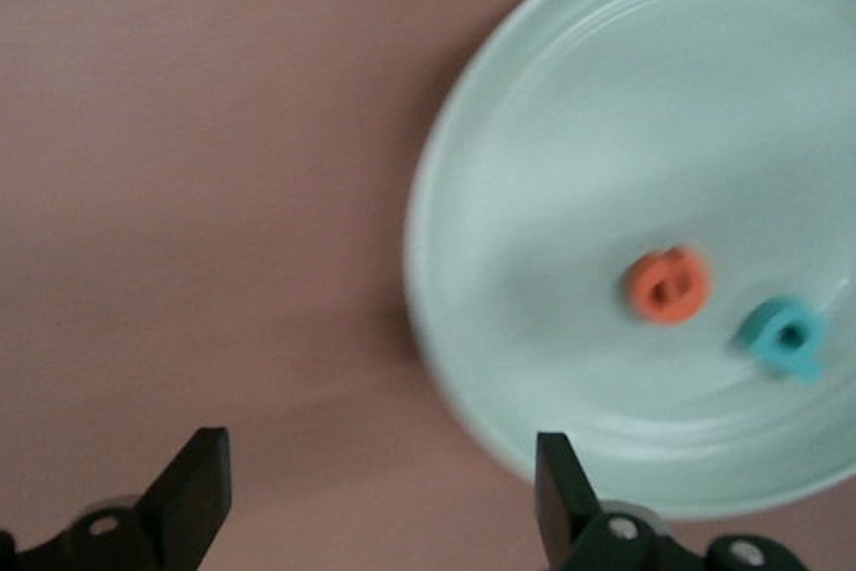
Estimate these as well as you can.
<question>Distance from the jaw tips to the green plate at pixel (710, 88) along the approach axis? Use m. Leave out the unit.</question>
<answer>0.041</answer>
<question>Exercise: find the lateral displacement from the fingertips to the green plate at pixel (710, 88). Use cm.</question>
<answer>10.1 to the right</answer>
